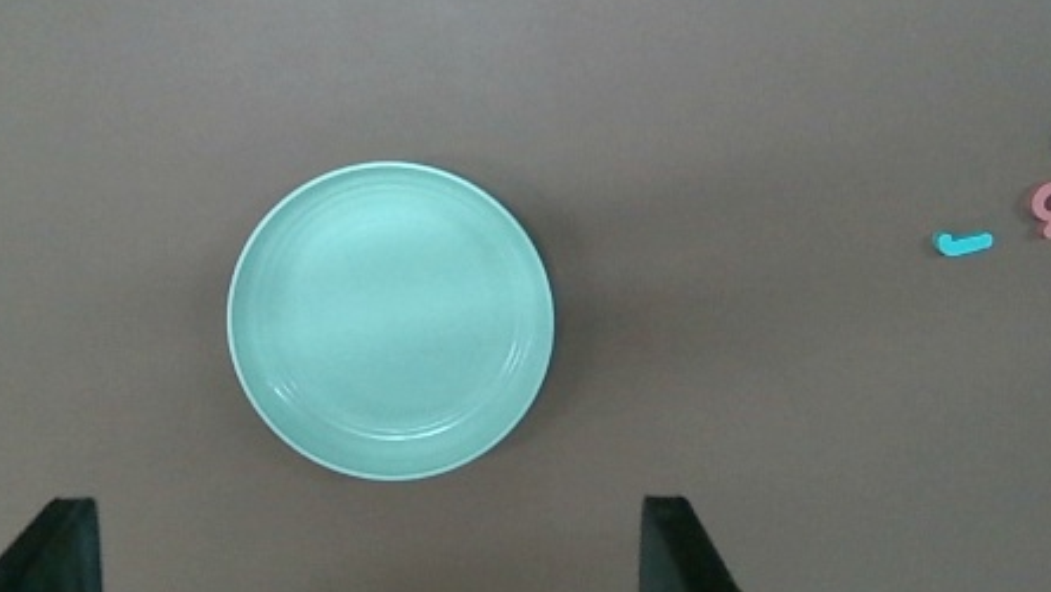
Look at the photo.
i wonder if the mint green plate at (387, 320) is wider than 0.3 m no
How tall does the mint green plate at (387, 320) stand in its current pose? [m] 0.019
